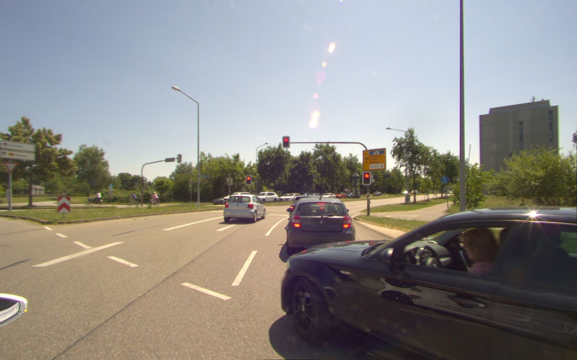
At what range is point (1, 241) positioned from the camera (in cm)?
871

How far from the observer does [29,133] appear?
3549 cm

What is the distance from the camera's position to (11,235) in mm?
10009

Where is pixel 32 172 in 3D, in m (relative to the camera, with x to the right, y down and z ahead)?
(-31.29, -1.50, 36.09)

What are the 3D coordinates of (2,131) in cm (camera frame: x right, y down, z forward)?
(-3325, -601, 3430)

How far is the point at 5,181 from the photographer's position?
42876 millimetres

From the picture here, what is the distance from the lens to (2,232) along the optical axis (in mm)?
10689

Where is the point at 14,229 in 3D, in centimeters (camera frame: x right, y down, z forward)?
(-1042, 163, 1122)

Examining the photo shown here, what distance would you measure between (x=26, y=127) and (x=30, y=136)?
3730 millimetres

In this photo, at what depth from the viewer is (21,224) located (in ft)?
42.5

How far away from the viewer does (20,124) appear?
34950 mm

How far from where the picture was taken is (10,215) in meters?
16.5

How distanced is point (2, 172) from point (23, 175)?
1.92m

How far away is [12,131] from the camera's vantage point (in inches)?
1333

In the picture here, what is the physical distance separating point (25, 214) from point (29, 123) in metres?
28.6
